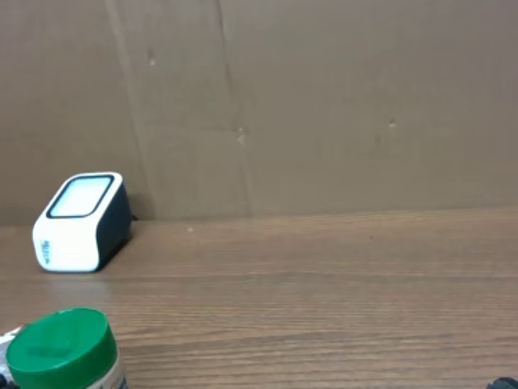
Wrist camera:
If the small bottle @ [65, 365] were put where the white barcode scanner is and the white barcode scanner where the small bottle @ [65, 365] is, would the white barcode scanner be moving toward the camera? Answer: yes
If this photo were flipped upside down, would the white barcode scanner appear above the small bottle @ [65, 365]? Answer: no
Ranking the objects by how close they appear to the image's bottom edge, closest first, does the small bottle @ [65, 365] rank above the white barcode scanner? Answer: yes
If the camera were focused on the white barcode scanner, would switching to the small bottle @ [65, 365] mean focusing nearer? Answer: yes
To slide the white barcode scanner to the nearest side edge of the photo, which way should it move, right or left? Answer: left
